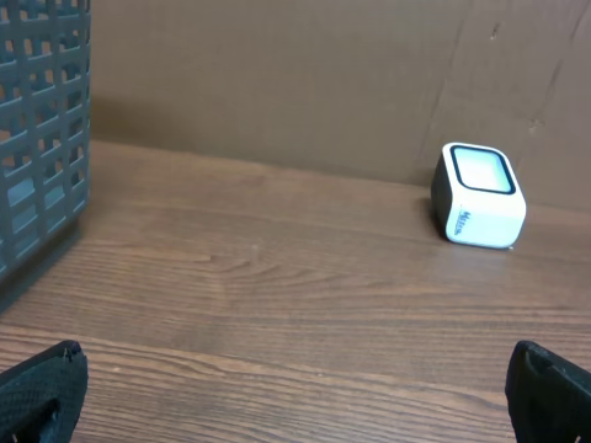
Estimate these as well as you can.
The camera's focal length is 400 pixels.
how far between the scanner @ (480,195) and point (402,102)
~18.7 cm
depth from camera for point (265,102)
~59.4 cm
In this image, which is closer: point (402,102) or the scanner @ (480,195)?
the scanner @ (480,195)
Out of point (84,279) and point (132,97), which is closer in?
point (84,279)
